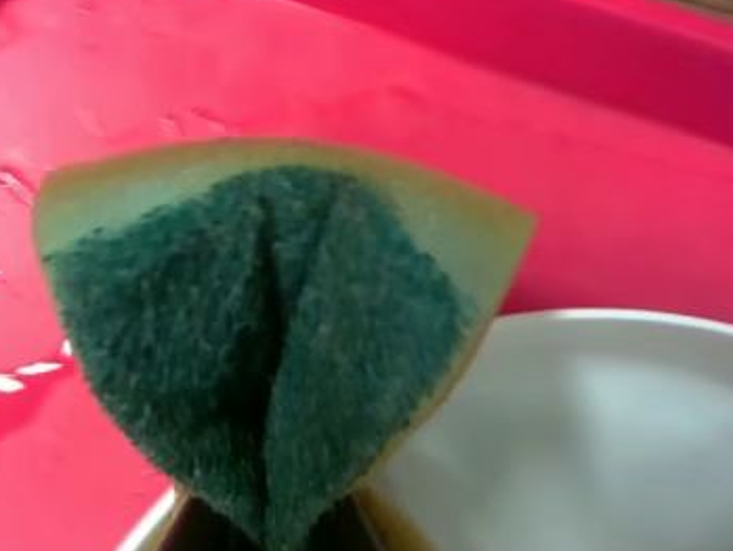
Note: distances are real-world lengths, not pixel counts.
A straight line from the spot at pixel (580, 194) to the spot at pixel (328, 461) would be 0.085 meters long.
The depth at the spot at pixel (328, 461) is 0.075 meters.
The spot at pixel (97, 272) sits 0.075 meters from the camera.
